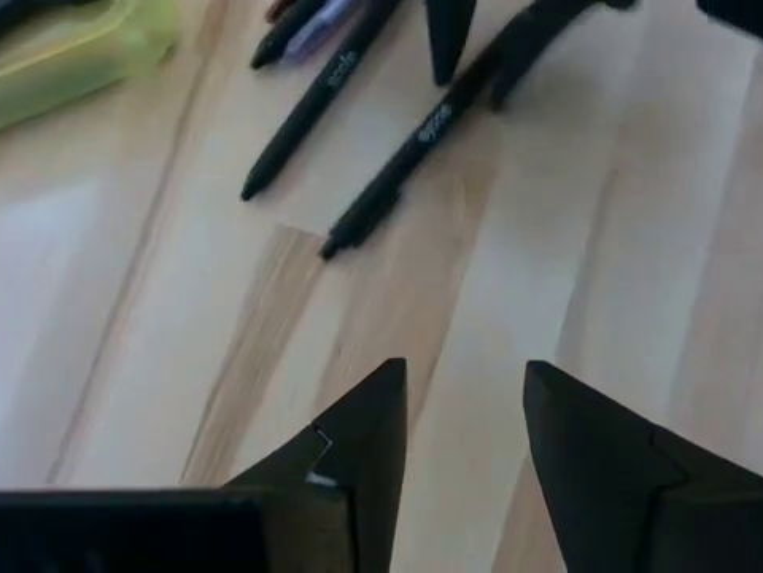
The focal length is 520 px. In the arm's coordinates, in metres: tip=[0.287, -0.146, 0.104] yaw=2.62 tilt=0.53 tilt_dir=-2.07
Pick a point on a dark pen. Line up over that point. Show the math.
Dark pen: pixel (345, 61)
Spot straight below the gripper: (449, 384)
Error right in the picture ≈ -0.045 m
Error up in the picture ≈ 0.140 m
Picture right, in the arm's axes = (cos(yaw), sin(yaw)) = (cos(2.62), sin(2.62)) = (-0.867, 0.498)
Picture up, in the arm's axes = (-sin(yaw), cos(yaw)) = (-0.498, -0.867)
Move = error right * picture right + error up * picture up = -0.045 * (-0.867, 0.498) + 0.140 * (-0.498, -0.867) = (-0.031, -0.144) m
Target = tip + move = (0.287, -0.146) + (-0.031, -0.144) = (0.256, -0.290) m
Distance to move = sqrt((-0.031)^2 + (-0.144)^2) = 0.147 m
Lined up already (within 0.02 m)? 0.147 >= 0.02, so no
